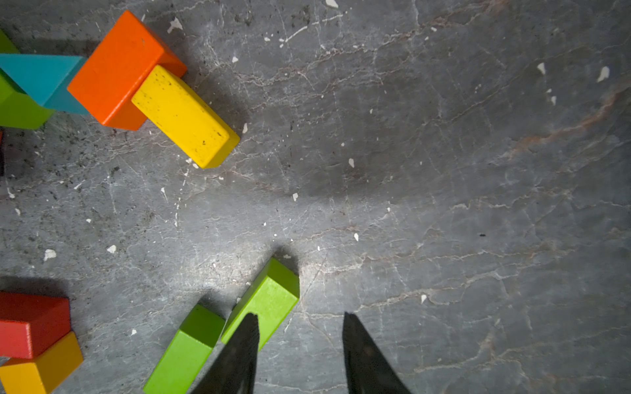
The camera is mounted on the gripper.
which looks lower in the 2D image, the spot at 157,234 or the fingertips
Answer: the fingertips
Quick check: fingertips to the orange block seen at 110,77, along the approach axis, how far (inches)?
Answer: 3.4 inches
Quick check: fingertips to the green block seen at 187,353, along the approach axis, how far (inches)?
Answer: 1.4 inches
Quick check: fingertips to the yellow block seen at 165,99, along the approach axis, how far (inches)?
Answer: 3.3 inches
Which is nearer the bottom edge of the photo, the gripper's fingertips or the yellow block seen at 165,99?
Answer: the gripper's fingertips
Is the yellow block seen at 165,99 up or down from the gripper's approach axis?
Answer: up
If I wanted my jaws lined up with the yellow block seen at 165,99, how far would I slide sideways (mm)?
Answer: left 88 millimeters
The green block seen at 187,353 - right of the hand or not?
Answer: nope
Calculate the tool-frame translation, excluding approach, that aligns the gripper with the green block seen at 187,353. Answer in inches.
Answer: left 3.5 inches and down 3.2 inches
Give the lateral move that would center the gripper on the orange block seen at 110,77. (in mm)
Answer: left 119 millimeters
